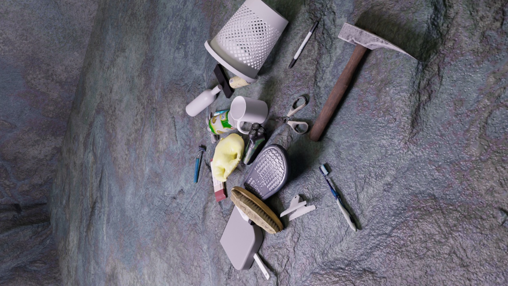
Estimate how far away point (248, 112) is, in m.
1.08
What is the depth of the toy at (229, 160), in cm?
120.0
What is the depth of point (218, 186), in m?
1.27
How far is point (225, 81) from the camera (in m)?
1.30
